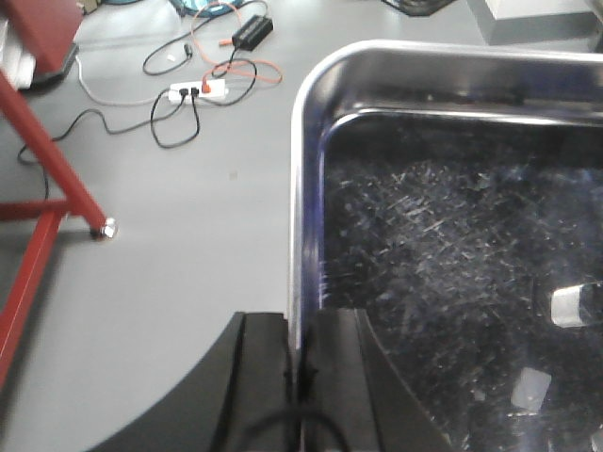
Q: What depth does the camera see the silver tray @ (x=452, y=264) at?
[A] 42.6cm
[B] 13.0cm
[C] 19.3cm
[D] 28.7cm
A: C
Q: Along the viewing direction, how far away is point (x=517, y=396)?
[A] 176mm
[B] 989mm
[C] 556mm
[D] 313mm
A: A
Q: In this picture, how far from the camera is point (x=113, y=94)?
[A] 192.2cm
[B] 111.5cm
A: A
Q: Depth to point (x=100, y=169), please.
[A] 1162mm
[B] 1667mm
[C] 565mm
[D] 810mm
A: B
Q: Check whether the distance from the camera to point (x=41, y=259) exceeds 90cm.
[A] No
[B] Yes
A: B
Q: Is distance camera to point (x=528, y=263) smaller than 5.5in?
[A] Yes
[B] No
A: B
